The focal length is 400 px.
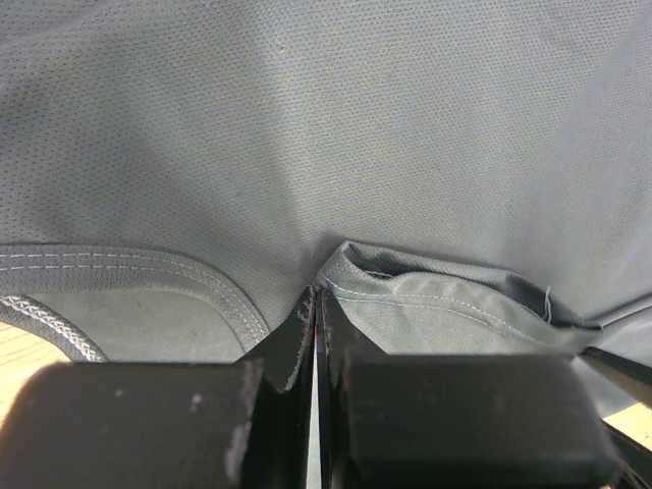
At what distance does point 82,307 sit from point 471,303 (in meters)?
0.161

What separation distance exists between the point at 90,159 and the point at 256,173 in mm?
48

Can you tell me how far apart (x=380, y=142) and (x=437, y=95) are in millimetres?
26

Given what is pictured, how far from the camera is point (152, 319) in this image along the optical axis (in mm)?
143

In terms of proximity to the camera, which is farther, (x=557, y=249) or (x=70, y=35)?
(x=557, y=249)

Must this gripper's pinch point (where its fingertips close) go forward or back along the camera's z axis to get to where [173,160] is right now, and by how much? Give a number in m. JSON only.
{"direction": "back", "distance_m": 0.028}

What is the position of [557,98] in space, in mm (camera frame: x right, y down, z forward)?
(91, -59, 156)

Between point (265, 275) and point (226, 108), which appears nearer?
point (226, 108)

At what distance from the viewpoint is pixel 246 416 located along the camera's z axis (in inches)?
1.25

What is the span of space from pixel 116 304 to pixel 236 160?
64 mm

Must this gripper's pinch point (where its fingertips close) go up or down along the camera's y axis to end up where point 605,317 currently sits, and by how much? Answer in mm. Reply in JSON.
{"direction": "down", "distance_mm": 24}

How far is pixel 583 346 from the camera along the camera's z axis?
0.219 meters

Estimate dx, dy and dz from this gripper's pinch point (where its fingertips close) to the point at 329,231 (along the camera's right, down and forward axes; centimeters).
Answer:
(0.4, -2.4, 0.2)

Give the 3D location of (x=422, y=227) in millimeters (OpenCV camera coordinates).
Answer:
(39, -8, 164)

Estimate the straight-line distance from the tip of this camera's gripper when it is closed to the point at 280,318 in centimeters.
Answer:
2.2

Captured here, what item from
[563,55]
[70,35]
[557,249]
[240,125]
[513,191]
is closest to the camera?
[70,35]

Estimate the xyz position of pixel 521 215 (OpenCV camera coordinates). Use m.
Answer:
(0.087, -0.014, 0.178)

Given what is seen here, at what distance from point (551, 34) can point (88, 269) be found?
178 mm

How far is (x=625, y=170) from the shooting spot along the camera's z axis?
0.610 feet

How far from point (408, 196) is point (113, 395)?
0.446ft

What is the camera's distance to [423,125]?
5.65 inches

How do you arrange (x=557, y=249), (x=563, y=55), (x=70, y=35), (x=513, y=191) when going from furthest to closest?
(x=557, y=249)
(x=513, y=191)
(x=563, y=55)
(x=70, y=35)

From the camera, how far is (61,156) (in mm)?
111

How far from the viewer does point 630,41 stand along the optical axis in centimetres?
15.5

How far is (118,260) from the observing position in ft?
0.421

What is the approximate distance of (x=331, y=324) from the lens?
107mm

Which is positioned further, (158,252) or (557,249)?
(557,249)
